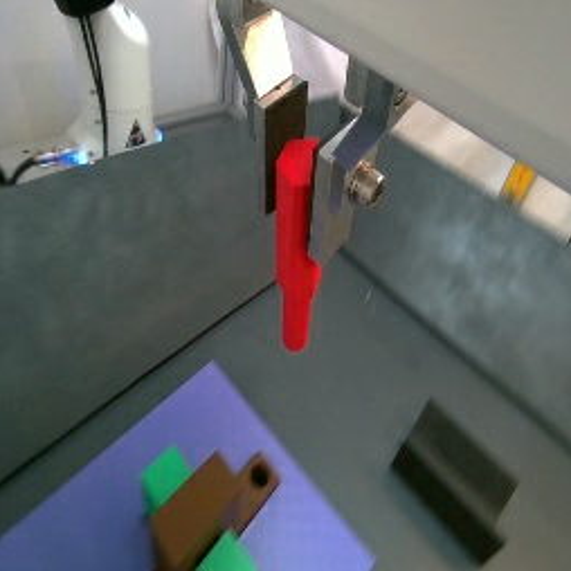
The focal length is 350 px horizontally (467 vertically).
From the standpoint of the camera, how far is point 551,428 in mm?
524

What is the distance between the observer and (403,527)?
15.66 inches

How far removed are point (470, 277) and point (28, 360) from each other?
24.94 inches

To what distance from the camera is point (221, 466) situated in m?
0.26

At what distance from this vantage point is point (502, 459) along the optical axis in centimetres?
47.8

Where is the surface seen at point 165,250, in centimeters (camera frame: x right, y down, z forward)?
(-16.1, -3.5, 46.9)

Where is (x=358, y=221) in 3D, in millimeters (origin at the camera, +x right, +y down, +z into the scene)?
(141, -93, 685)

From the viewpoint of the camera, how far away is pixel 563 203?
2.027ft

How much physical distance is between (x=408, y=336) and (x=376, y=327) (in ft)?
0.18

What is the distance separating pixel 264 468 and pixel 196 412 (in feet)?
0.28

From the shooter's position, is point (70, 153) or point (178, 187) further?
point (70, 153)

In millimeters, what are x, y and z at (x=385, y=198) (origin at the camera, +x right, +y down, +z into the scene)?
(190, -123, 673)

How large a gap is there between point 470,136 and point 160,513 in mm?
700

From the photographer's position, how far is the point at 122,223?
433 mm

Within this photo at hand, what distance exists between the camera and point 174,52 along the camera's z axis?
3.137ft

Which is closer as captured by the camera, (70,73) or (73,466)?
(73,466)

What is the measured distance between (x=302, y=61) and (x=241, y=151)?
34.5 centimetres

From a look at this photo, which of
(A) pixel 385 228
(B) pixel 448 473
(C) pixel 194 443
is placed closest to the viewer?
(C) pixel 194 443

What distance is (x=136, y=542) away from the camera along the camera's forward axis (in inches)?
11.41

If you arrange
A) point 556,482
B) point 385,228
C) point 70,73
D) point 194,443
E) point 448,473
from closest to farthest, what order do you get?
point 194,443, point 448,473, point 556,482, point 385,228, point 70,73

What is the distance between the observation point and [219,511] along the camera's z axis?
0.24 meters

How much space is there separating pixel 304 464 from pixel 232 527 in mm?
155

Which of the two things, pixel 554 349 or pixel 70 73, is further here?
pixel 70 73
